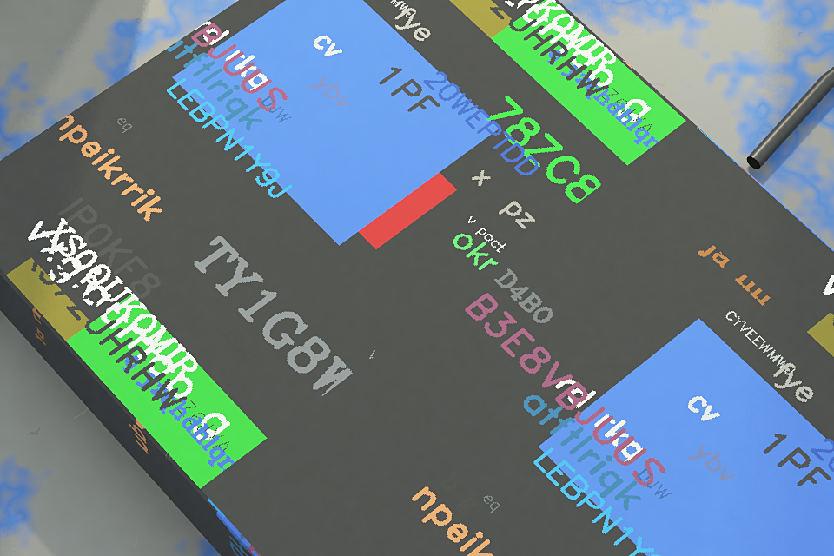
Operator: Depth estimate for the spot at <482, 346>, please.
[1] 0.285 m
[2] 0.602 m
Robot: [2] 0.602 m
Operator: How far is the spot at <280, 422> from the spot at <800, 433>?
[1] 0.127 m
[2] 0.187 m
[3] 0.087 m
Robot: [1] 0.127 m
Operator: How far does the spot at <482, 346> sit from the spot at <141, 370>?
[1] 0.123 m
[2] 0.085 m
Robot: [2] 0.085 m
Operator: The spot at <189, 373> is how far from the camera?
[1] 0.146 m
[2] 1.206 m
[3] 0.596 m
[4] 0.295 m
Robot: [3] 0.596 m
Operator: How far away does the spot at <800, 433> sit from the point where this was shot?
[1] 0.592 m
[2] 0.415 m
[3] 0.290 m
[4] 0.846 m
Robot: [1] 0.592 m
